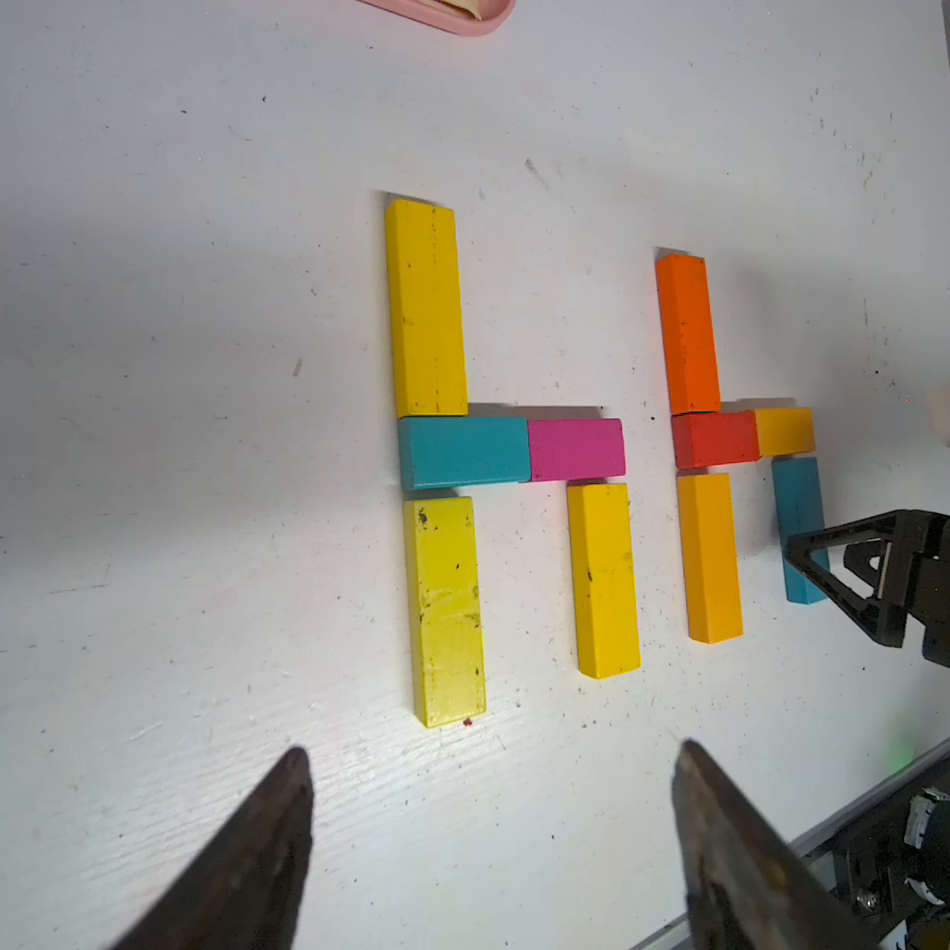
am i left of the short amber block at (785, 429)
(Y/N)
Y.
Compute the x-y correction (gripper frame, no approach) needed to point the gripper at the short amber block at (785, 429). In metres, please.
0.197 metres right, 0.050 metres down.
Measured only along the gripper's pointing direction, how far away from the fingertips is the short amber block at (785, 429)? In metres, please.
0.261 metres.
